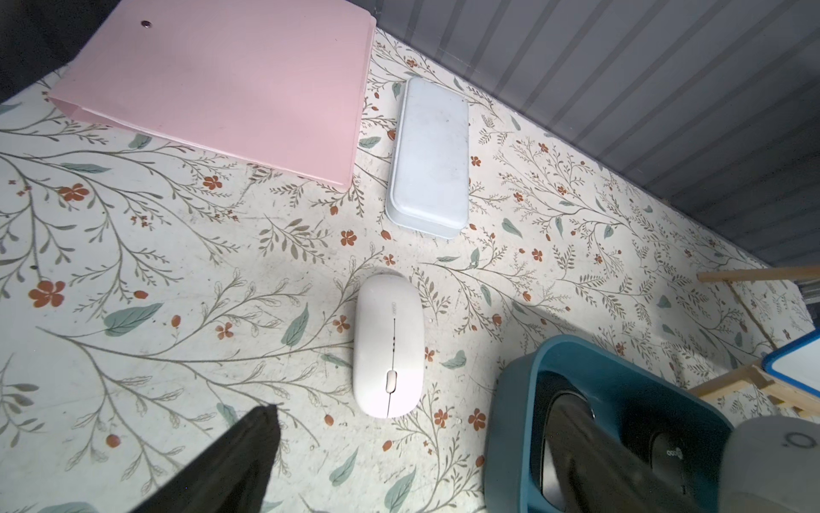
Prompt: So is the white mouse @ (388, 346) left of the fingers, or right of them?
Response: Left.

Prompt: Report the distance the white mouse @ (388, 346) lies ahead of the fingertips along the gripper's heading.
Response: 11.0 centimetres.

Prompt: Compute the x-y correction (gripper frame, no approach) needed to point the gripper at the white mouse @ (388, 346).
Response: Left 1.7 centimetres / down 7.4 centimetres.

